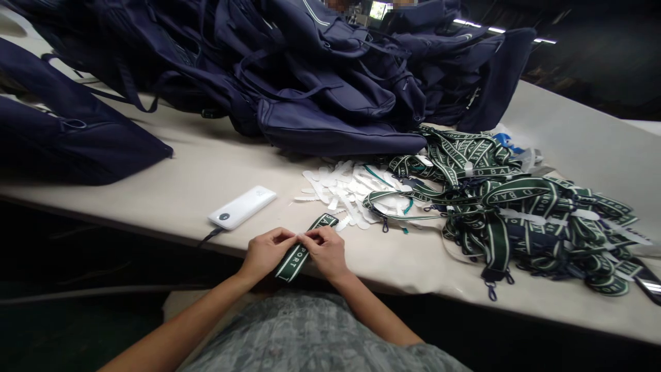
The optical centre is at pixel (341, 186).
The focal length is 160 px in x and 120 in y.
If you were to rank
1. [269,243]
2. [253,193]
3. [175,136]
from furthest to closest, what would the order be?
[175,136] > [253,193] > [269,243]

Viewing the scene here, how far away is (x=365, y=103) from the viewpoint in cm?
53.8

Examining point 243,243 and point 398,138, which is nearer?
point 243,243

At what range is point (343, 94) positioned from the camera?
510mm

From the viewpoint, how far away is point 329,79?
1.641ft

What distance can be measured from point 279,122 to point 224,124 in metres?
0.40

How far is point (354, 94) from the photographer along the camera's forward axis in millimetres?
524

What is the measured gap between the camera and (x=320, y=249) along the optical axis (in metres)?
0.32

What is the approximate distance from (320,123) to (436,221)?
49.5 cm

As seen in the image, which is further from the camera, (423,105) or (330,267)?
(423,105)

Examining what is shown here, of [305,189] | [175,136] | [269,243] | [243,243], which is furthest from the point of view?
[175,136]

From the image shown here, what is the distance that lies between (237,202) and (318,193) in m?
0.21

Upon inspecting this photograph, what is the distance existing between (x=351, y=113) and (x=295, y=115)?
23.1 cm

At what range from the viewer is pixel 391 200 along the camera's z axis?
485mm

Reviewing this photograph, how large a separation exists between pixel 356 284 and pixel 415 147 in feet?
1.75

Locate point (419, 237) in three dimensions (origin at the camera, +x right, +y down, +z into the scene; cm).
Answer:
(21.1, 18.5, 44.0)

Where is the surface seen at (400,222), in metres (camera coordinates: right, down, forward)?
(0.159, 0.131, 0.439)

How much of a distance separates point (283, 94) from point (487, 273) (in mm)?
830

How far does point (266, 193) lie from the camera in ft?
1.41

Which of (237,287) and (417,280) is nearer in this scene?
(237,287)

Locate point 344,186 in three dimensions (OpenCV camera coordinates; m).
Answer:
(0.008, 0.004, 0.504)

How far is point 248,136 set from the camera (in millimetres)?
605

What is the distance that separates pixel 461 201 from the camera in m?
0.45
